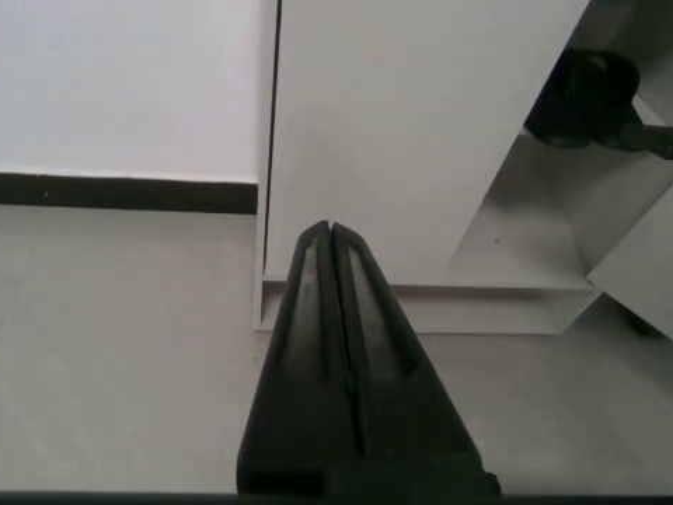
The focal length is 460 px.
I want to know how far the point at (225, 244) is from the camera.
It's about 55.8 cm away.
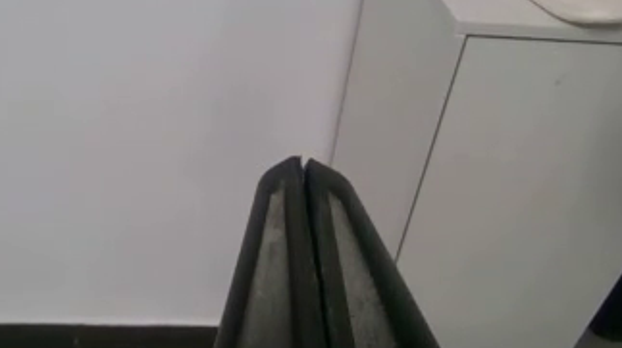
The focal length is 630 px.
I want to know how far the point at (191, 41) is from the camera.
It's about 55.3 cm away.
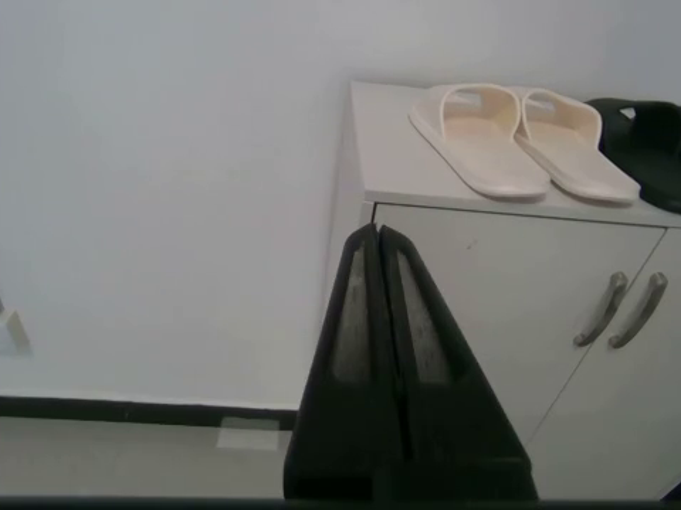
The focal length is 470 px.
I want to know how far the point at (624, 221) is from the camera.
It's about 28.6 cm away.
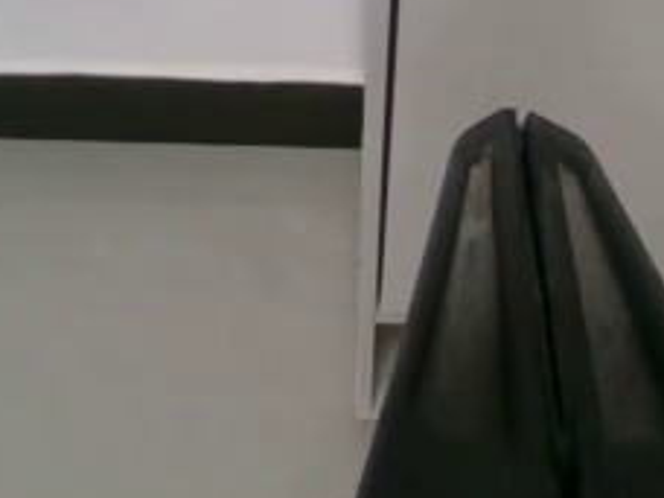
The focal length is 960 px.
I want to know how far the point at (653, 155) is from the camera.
It's about 31.6 cm away.
